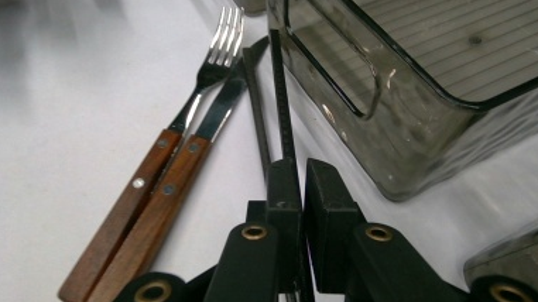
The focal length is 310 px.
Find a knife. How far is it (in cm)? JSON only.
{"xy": [137, 250], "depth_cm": 14.0}
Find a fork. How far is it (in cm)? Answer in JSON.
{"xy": [92, 263], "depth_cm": 14.0}
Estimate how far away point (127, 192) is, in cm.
15.8
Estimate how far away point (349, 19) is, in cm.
12.4
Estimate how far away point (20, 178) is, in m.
0.179
